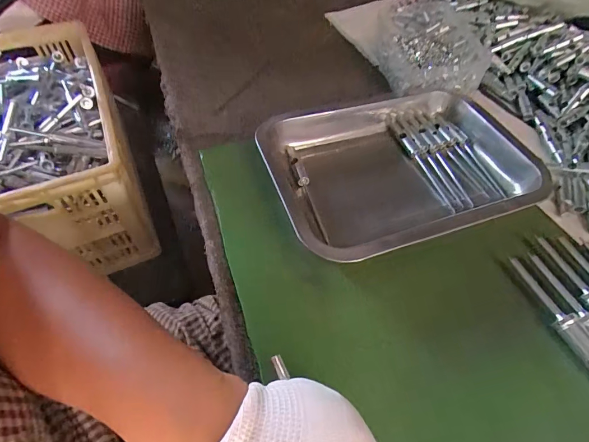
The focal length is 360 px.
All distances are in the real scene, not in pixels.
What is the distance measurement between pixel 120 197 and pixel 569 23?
0.72 meters

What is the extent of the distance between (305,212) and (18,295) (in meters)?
0.23

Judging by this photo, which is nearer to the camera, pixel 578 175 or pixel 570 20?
pixel 578 175

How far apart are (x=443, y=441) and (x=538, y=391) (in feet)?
0.28

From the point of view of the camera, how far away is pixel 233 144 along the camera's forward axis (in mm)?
406

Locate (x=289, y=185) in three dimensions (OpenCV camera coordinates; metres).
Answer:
(-0.005, -0.036, 0.369)

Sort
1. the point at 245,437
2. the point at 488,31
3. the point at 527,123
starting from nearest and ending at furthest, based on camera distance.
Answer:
the point at 245,437
the point at 527,123
the point at 488,31

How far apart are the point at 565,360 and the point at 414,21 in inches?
20.06

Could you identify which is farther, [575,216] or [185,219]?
[185,219]

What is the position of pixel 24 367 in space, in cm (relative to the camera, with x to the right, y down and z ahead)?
(-16.2, 8.7, 21.8)

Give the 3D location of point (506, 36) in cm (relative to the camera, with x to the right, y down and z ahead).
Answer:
(30.2, -26.2, 50.9)

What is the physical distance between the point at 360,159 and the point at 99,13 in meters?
0.78

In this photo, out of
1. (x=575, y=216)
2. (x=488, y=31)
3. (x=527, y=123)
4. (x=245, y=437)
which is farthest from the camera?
(x=488, y=31)

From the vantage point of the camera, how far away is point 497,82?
480mm

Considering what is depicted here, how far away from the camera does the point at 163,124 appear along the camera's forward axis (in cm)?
124.8

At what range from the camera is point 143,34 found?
0.89 meters

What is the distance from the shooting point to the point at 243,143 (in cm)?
40.6

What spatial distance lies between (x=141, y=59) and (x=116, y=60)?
122mm

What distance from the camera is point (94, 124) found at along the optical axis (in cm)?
61.3

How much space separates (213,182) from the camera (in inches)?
14.94

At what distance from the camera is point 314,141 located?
399 millimetres

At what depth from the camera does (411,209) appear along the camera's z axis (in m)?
0.36

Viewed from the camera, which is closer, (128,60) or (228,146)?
(228,146)
